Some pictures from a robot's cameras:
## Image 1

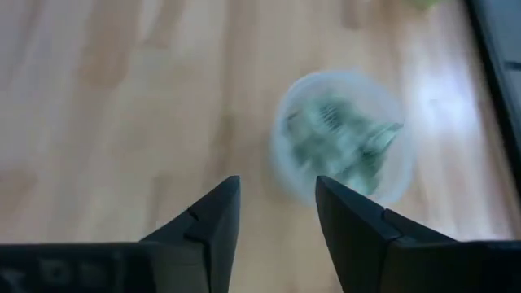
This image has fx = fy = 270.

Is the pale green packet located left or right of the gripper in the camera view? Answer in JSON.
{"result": "right"}
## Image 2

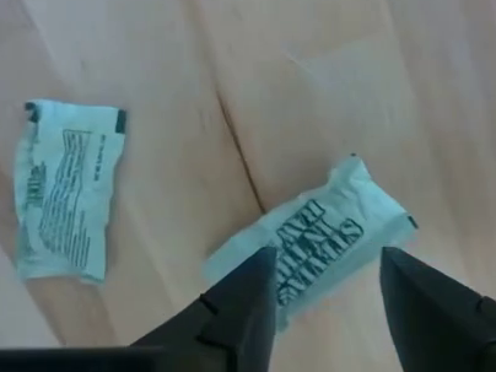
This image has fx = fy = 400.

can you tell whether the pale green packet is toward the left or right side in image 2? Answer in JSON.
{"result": "right"}
